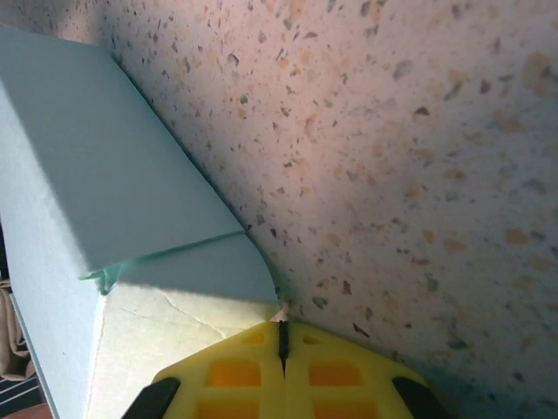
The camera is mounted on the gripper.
camera to the surface at 325,296 distance pls
Report lengths in metres. Answer in a sentence. -> That's 0.083 m.
Order the surface at 459,330 and the surface at 166,178 by distance to the camera: which is closest? Answer in a sentence. -> The surface at 459,330 sits closer.
Work out how far the surface at 55,197 is from the camera's viewpoint. Report lengths in metres. Tell me briefly. -> Depth: 0.074 m.
How much is the distance from the box @ 96,175 to the surface at 459,330, in metres? Tell me briefly. -> Somewhere around 0.086 m.
Does the box @ 96,175 fall at a range of less than 0.2 m from the camera? True or false? -> True.
How far away does the surface at 355,96 sit from the point where this was shot, in metres? Answer in a sentence. -> It's about 0.066 m away.
